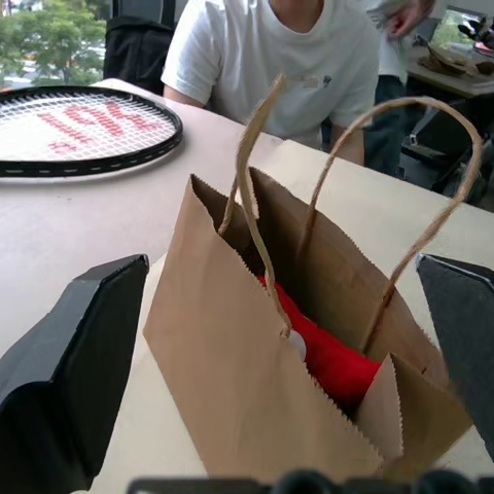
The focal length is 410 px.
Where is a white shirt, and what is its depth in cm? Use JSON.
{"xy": [276, 51], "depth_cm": 85.6}
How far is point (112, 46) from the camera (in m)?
0.877
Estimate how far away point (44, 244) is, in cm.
38.9
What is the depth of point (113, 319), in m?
0.080
